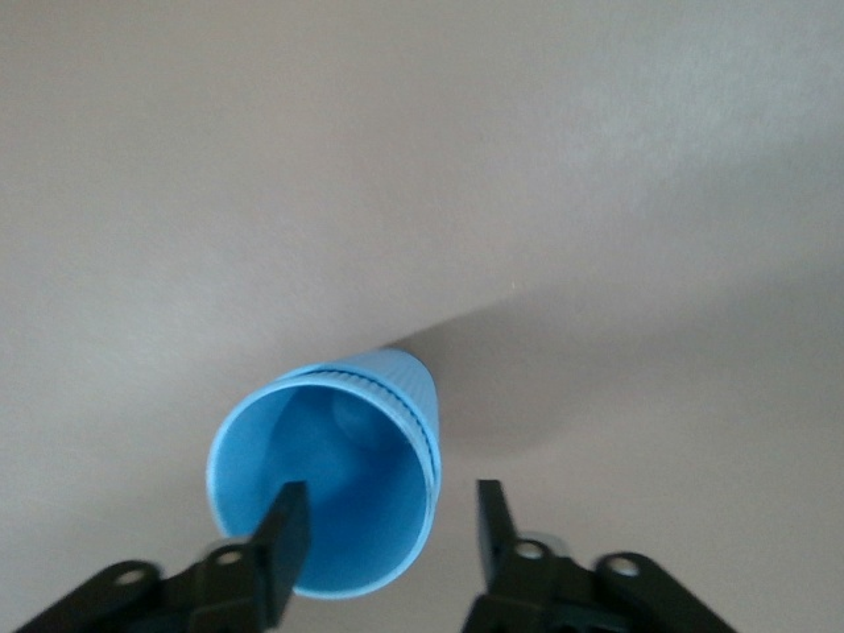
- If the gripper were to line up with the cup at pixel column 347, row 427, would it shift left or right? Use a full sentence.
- Aligning the TCP with the cup at pixel column 347, row 427 requires a shift to the left.
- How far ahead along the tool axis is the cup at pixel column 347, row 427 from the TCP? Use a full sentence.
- Along the tool axis, the cup at pixel column 347, row 427 sits beyond the tool tip by 12.1 centimeters.
